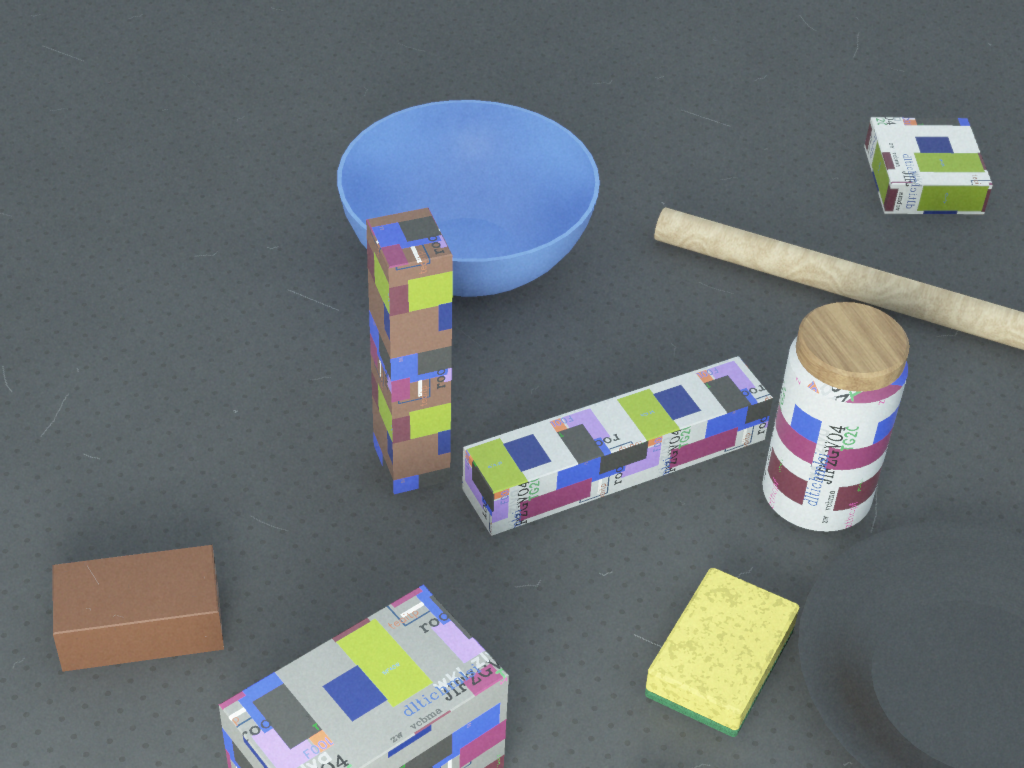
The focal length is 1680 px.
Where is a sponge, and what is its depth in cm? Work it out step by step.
Location: (721, 651)
Edges: (675, 625), (768, 675)
Apparent span = sqrt((768 - 675)^2 + (675 - 625)^2) = 106 px
True span ≈ 6.0 cm
Depth = focal length * true span / apparent span = 1680 * 6.0 / 106 = 95.1 cm
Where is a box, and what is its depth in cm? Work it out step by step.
Location: (614, 444)
Edges: (466, 494), (769, 394)
Apparent span = sqrt((769 - 466)^2 + (494 - 394)^2) = 319 px
True span ≈ 20.6 cm
Depth = focal length * true span / apparent span = 1680 * 20.6 / 319 = 108.5 cm
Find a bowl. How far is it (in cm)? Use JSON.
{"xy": [476, 186], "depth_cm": 126.7}
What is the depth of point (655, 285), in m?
1.218
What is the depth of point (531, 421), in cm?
111.6
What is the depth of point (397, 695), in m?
0.840
